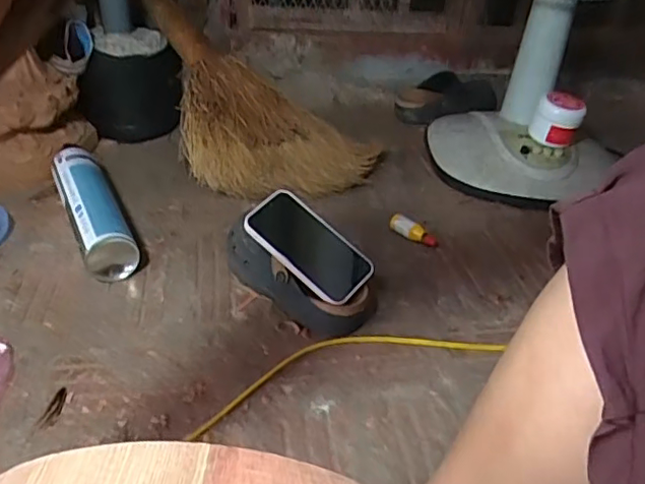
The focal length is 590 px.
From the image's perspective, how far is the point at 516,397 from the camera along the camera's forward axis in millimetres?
317

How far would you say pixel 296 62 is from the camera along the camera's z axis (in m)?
1.104

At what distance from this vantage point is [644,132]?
136.2 centimetres

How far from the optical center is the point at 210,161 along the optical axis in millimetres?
865

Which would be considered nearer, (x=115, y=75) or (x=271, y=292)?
(x=271, y=292)

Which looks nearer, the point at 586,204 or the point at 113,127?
the point at 586,204

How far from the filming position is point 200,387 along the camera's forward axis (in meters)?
0.602

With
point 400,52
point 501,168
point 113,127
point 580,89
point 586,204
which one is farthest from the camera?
point 580,89

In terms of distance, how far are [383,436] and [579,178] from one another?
0.570 m

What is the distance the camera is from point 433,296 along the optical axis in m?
0.732

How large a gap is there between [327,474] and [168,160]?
0.802m

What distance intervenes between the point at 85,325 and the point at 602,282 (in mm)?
568

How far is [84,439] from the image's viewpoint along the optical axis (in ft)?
1.783

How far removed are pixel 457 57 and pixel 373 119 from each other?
0.204m

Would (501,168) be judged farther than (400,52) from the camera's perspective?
No

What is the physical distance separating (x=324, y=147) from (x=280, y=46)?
280 mm

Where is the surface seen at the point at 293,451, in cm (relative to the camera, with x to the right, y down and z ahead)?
(-2.8, 19.6, 55.3)

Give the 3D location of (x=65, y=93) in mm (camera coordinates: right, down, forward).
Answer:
(-391, -227, 897)

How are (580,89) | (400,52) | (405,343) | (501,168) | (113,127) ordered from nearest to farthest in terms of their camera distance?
(405,343)
(501,168)
(113,127)
(400,52)
(580,89)

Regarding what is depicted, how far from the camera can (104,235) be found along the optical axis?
0.691 metres

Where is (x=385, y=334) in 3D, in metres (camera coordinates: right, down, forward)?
(0.072, 0.105, 0.678)

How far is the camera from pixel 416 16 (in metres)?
1.081

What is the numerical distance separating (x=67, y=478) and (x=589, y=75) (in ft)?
4.267
